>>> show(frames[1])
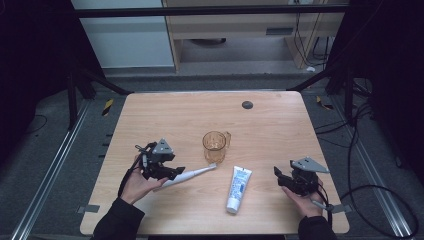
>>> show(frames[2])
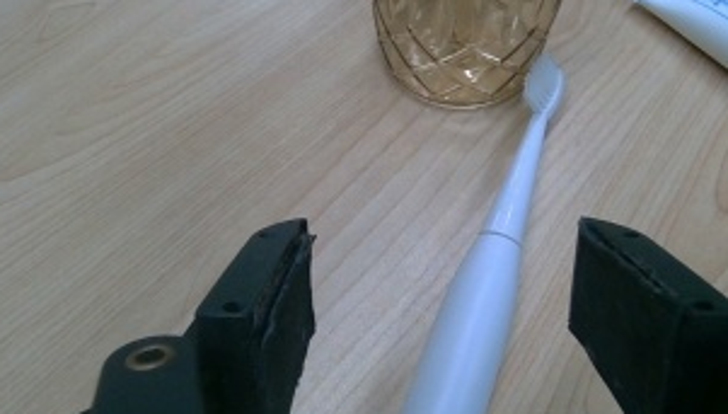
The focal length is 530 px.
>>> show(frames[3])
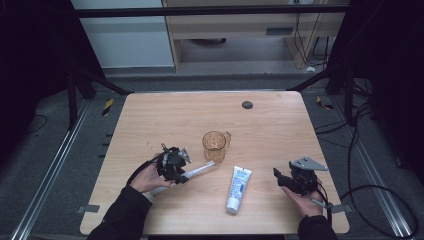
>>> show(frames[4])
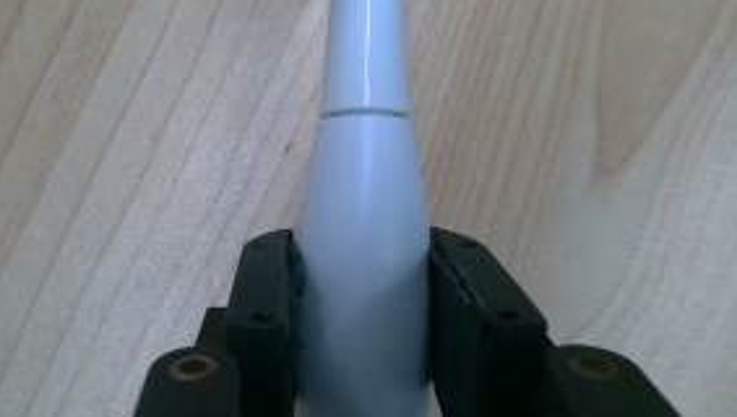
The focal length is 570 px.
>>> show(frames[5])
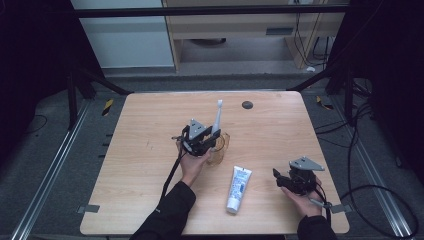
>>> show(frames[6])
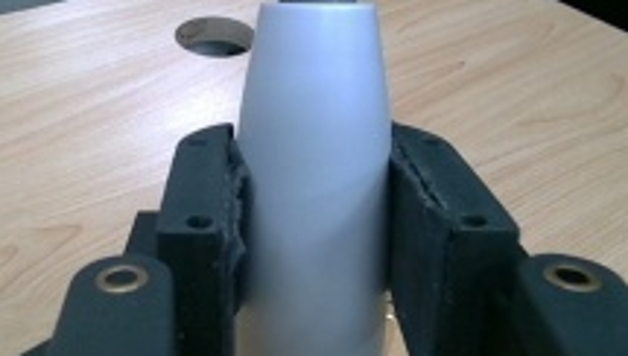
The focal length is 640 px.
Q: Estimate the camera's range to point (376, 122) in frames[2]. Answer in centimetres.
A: Around 22.2 cm.
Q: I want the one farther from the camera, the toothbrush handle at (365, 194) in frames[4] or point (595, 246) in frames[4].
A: Point (595, 246) in frames[4] lies farther out.
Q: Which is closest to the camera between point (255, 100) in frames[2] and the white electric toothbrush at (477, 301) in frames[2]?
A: The white electric toothbrush at (477, 301) in frames[2] is the nearer one.
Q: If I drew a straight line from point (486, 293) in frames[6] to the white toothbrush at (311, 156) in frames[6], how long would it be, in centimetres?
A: That's roughly 3.0 cm.
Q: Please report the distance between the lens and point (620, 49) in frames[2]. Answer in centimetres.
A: Approximately 23.0 cm.
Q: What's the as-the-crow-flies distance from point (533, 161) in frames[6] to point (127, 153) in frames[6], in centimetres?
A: I'd say 19.5 cm.
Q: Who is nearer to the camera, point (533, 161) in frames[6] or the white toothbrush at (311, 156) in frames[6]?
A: The white toothbrush at (311, 156) in frames[6] is the nearer one.
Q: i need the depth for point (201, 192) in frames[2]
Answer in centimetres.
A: That's 21.3 cm.
